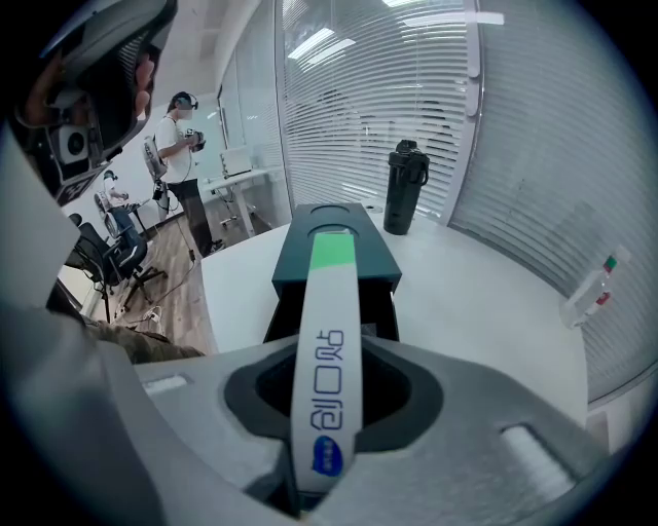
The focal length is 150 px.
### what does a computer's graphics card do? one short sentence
it renders the images that get shown on the screen.

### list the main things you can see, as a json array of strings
["gripper", "white packet with a green end", "dark green box", "black bottle", "clear plastic bottle", "white table", "window blinds", "office chair", "people wearing headsets"]

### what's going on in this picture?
a gripper is holding a long white packet with a green end in front of a dark green box on a white table, with people wearing headsets in the office behind.

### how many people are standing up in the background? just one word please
one

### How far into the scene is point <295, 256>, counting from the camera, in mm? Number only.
197

